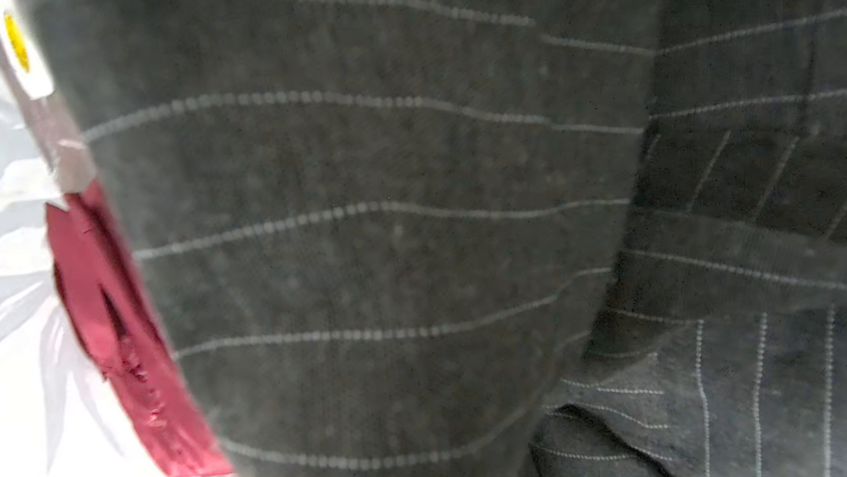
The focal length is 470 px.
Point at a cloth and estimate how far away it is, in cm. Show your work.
Position in the image: (126, 357)
Edge pixels: (64, 209), (187, 476)
Size in the image = sqrt((187 - 64)**2 + (476 - 209)**2) = 294 px
Real size ~ 24.3 cm
Distance from the camera = focal length * real size / size in the image = 470 * 24.3 / 294 = 38.8 cm
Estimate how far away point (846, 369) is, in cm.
8.5
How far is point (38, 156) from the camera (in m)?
0.531
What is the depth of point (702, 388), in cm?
10.4
